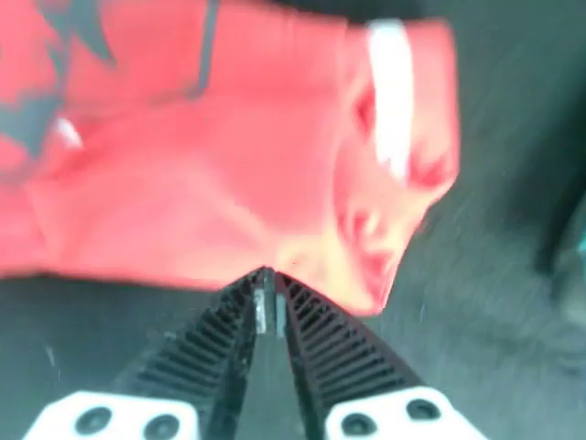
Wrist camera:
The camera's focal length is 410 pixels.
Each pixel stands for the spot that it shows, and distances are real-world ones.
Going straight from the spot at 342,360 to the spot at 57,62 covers 6 inches.
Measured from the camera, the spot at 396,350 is 8 inches away.
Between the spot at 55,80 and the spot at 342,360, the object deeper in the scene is the spot at 55,80.
